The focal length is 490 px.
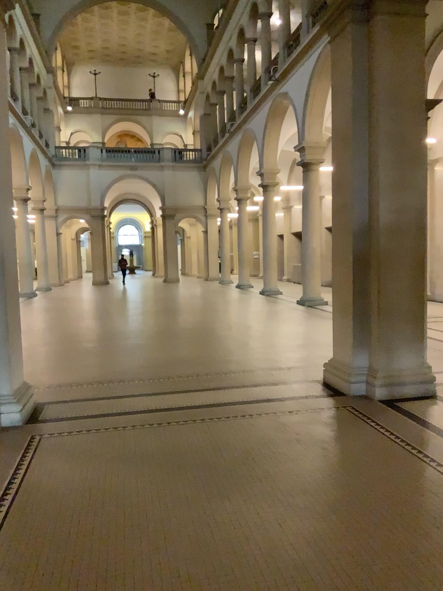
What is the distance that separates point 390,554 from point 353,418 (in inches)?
81.5

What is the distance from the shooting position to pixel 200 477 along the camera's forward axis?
134 inches

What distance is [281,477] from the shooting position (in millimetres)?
3373

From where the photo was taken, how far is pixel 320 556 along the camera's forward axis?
2.49 meters

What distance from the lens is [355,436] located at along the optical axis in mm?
4082

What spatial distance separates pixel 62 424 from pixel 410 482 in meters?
2.96

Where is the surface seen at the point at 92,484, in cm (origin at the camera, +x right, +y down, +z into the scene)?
(-87, 133, 334)

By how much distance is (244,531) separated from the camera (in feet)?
8.99

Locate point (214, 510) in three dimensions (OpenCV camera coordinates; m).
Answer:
(-0.04, 1.34, 2.97)

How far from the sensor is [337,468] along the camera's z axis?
137 inches

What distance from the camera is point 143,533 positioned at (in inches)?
108

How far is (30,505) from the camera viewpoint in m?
3.07

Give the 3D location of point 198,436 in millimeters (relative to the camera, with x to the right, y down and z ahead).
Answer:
(-189, 1258, 4195)

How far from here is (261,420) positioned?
14.9 feet
